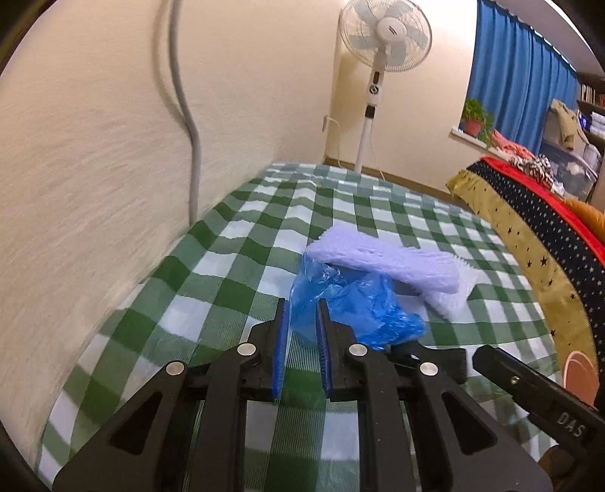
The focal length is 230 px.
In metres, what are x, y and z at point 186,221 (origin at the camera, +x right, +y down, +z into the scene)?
(-0.122, -0.027, 0.223)

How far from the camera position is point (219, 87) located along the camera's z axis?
19.3cm

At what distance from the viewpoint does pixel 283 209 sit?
287 millimetres

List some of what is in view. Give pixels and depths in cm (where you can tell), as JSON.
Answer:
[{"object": "crumpled blue plastic bag", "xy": [351, 307], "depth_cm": 15.3}, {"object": "white foam net", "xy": [453, 298]}, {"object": "grey cable", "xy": [188, 125]}, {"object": "green checked tablecloth", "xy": [235, 265], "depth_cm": 19.1}, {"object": "standing fan", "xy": [381, 38]}, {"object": "lavender foam net", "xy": [385, 261]}]

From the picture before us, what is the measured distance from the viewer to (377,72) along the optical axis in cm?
85.2

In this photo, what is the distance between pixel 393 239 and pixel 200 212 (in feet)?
0.78

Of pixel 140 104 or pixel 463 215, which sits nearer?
pixel 140 104

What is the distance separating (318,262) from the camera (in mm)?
191

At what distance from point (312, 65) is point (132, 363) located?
2.373ft

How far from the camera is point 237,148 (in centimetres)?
28.6

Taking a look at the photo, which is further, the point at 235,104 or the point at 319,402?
the point at 235,104

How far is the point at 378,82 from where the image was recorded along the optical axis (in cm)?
88.0

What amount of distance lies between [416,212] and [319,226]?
18.6 cm

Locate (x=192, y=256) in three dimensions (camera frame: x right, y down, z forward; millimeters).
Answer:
(-94, 7, 184)

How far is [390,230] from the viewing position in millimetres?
304

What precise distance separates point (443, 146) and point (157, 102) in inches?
59.87

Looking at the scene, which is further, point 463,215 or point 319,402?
point 463,215

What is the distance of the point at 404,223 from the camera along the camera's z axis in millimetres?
322
